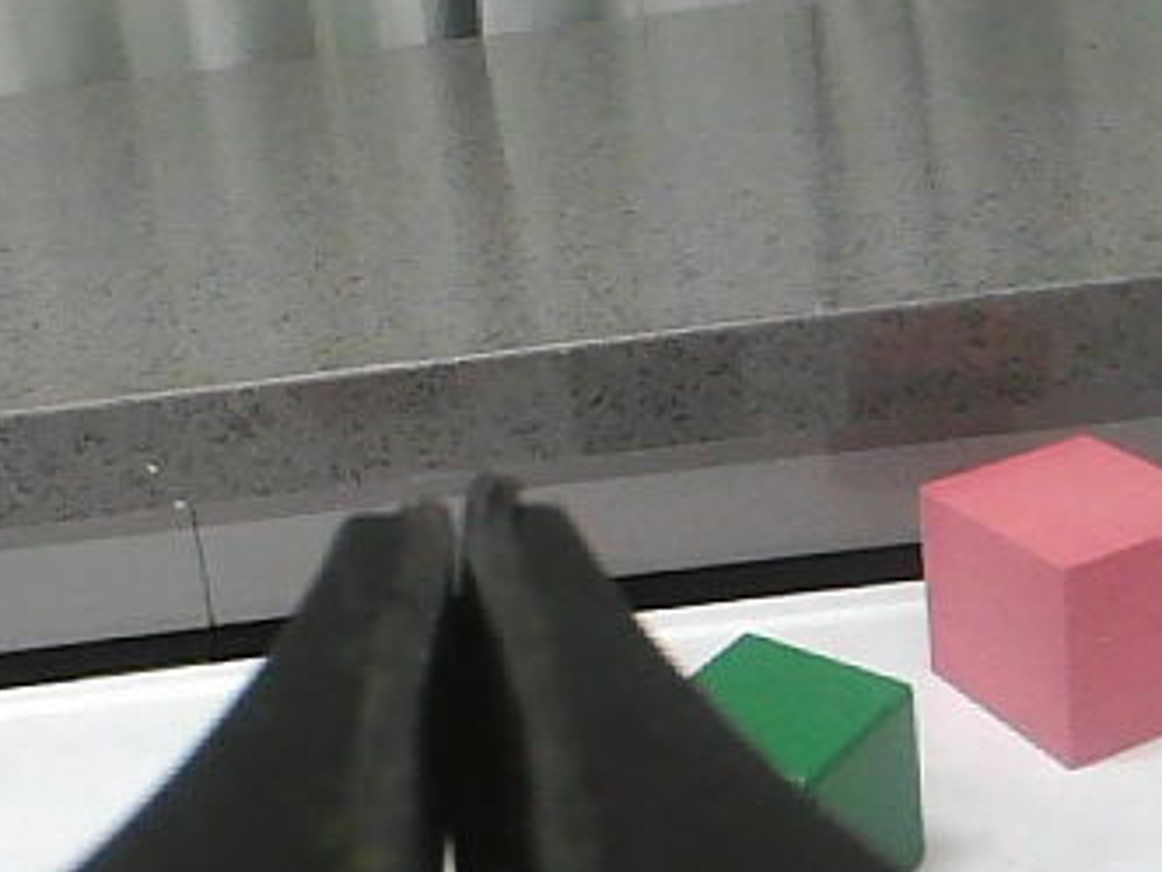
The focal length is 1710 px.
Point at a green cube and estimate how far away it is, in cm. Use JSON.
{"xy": [817, 737], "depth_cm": 40.5}
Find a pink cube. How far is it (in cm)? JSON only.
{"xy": [1083, 590], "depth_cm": 44.6}
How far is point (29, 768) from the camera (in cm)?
52.9
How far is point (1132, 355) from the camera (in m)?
0.540
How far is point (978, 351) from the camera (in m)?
0.539
